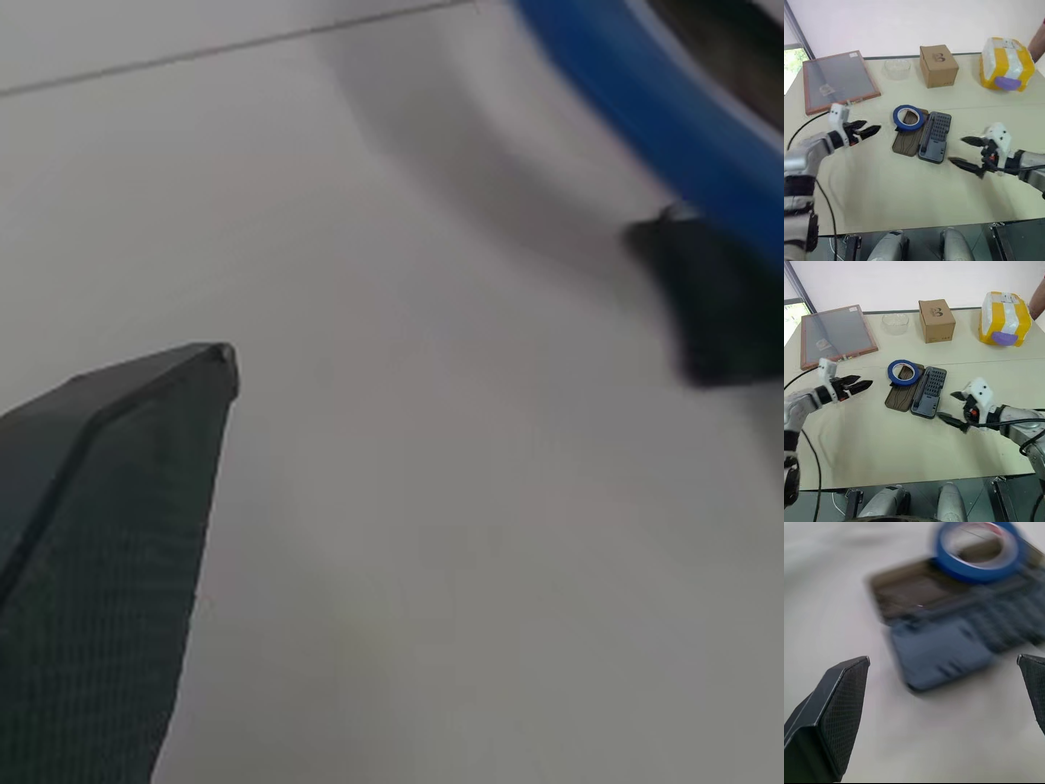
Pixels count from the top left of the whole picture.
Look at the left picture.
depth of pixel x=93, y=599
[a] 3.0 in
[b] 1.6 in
a

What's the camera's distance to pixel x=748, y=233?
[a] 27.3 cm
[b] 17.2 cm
b

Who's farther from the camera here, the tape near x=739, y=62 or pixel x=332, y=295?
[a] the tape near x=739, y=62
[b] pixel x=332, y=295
a

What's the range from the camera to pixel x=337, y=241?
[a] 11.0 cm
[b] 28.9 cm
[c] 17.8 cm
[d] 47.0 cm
c

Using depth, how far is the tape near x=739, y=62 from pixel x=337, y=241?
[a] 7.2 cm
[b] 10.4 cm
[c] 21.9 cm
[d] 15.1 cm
b

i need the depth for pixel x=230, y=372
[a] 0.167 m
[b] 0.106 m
b

